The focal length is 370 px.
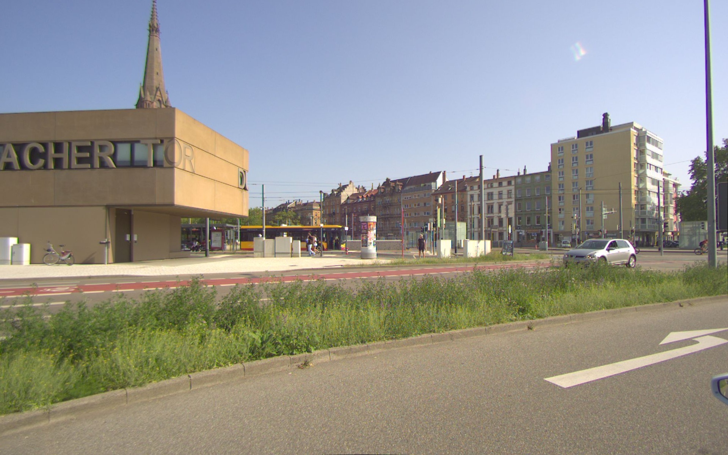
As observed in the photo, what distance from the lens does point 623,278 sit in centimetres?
926

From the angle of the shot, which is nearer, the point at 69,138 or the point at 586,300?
the point at 586,300

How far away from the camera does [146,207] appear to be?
21.4 meters

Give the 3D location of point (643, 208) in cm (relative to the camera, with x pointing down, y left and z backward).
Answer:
(-424, -5648, -7625)

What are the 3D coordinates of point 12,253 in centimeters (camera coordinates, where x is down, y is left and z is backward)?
(111, 1754, -1848)

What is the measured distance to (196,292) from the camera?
5737 mm

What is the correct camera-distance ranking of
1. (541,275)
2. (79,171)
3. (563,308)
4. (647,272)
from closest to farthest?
(563,308) → (541,275) → (647,272) → (79,171)

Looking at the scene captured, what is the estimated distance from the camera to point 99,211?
61.5 ft

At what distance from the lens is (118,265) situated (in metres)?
16.7

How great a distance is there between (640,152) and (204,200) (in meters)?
86.6

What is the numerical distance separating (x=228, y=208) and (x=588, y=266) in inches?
834

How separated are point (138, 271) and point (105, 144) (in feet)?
26.0

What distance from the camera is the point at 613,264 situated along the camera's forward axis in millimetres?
10248

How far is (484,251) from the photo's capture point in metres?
22.3

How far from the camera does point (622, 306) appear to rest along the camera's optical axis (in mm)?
7299

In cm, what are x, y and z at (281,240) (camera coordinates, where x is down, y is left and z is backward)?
(69, 617, -2686)

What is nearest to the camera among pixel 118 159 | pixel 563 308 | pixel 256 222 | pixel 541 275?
pixel 563 308

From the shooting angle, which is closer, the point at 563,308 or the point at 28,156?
the point at 563,308

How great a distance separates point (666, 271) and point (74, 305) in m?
14.4

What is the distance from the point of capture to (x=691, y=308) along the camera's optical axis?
7.62 m

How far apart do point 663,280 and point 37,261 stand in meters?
25.6

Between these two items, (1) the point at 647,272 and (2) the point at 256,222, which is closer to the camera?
(1) the point at 647,272

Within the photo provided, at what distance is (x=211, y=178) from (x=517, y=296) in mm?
19957
